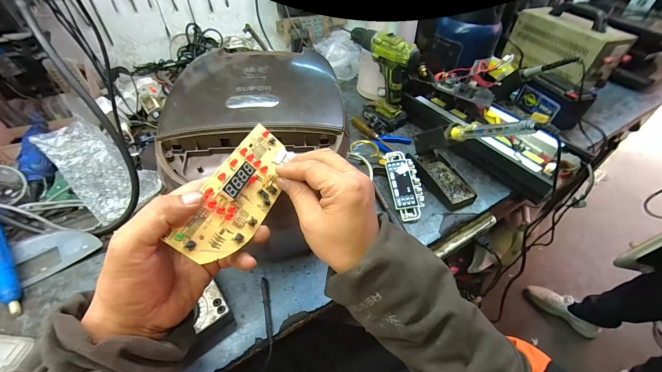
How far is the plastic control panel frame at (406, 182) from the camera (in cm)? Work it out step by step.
Opposite edges: (396, 151), (414, 221)
Physical size ≈ 14.8 cm
Apparent size = √((414 − 396)² + (221 − 151)²) = 72 px
Focal length ≈ 280 px
Distance from the camera = focal length × physical size ÷ apparent size = 280 × 14.8 ÷ 72 = 57.6 cm
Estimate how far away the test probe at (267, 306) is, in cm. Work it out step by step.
Opposite edges: (264, 277), (270, 342)
Physical size ≈ 9.9 cm
Apparent size = √((270 − 264)² + (342 − 277)²) = 65 px
Distance from the camera = focal length × physical size ÷ apparent size = 280 × 9.9 ÷ 65 = 42.6 cm
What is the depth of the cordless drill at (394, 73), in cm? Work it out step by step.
Opposite edges: (374, 30), (390, 132)
Physical size ≈ 26.7 cm
Apparent size = √((390 − 374)² + (132 − 30)²) = 103 px
Distance from the camera = focal length × physical size ÷ apparent size = 280 × 26.7 ÷ 103 = 72.6 cm
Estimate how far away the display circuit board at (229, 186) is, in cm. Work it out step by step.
Opposite edges: (279, 140), (191, 260)
Physical size ≈ 14.2 cm
Apparent size = √((279 − 191)² + (260 − 140)²) = 149 px
Distance from the camera = focal length × physical size ÷ apparent size = 280 × 14.2 ÷ 149 = 26.7 cm
